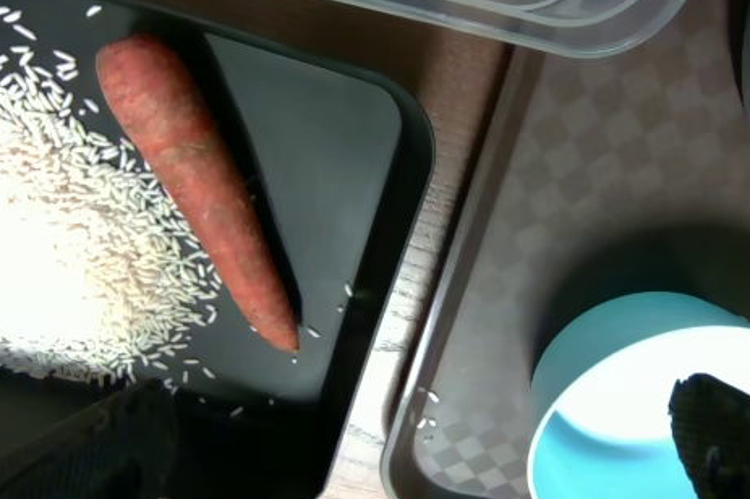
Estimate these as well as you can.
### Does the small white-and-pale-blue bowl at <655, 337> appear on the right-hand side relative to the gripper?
yep

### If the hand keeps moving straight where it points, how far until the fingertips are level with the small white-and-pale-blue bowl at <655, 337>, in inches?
2.9 in

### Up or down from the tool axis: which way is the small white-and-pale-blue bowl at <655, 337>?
down

